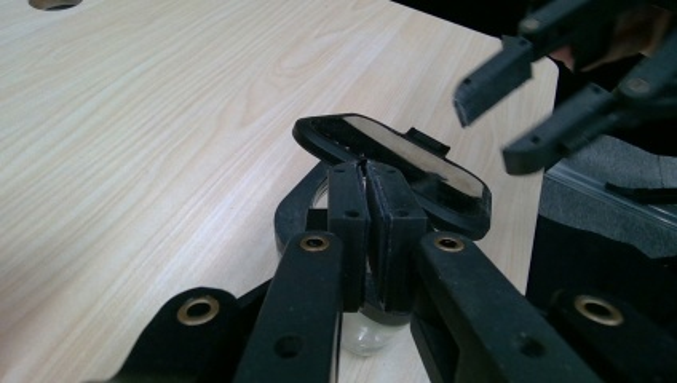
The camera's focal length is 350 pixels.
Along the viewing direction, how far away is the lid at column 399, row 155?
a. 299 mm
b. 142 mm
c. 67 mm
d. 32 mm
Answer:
b
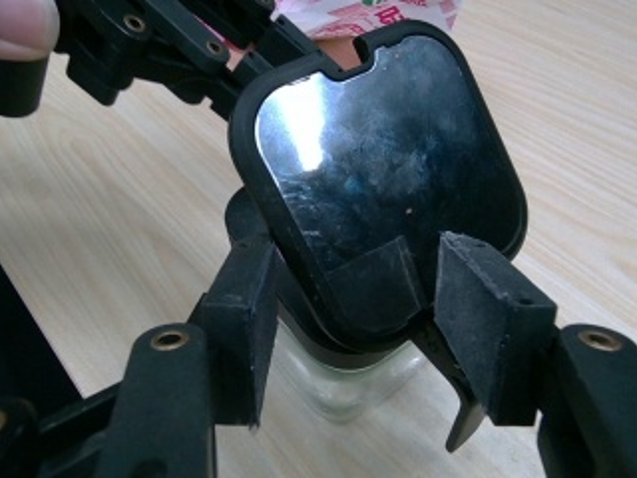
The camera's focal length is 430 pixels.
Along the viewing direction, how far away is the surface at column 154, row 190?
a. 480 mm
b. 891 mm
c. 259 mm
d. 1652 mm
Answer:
c
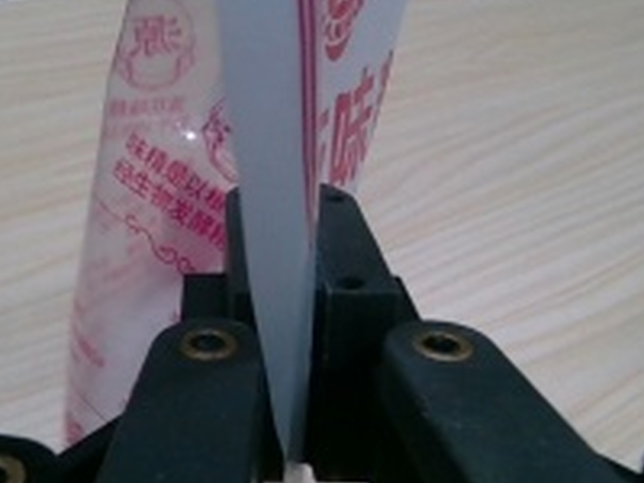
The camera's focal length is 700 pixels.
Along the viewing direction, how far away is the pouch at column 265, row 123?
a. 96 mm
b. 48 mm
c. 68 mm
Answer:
c
